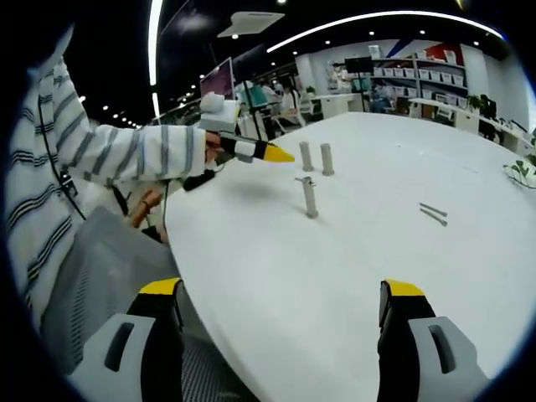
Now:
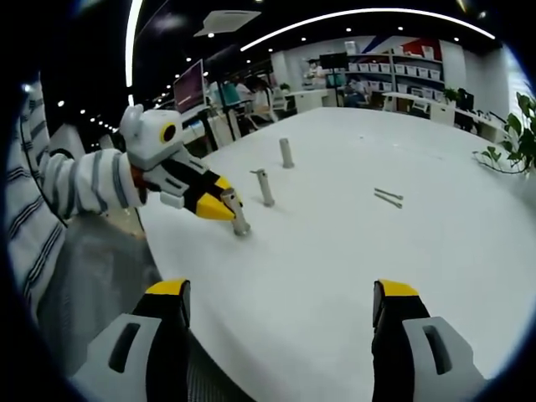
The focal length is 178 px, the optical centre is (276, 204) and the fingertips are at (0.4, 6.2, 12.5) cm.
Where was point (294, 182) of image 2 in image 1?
[335, 191]
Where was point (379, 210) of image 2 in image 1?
[427, 227]
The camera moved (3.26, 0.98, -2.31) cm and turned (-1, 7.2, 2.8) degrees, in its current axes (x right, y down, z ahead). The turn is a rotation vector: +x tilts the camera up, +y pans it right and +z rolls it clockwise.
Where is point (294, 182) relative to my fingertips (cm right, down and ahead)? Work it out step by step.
Match in image 1: (335, 191)
Lens distortion: too large to triangulate
Depth by eye ~ 33.8 cm
Right of the camera = (x - centre x) * depth / focal length = (294 - 276) * 33.8 / 178 = 3.4 cm
Down from the camera = (y - centre y) * depth / focal length = (182 - 204) * 33.8 / 178 = -4.2 cm
From the fingertips = (right, down, depth) - fingertips = (3.4, -4.2, 33.8) - (0.4, 6.2, 12.5) = (3.0, -10.4, 21.3) cm
Between the fingers? no
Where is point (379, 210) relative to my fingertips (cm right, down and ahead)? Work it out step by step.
Match in image 1: (427, 227)
Lens distortion: too large to triangulate
Depth by eye ~ 23.0 cm
Right of the camera ~ 15.1 cm
Down from the camera ~ 0.8 cm
From the fingertips = (right, down, depth) - fingertips = (15.1, 0.8, 23.0) - (0.4, 6.2, 12.5) = (14.7, -5.4, 10.5) cm
Between the fingers? no
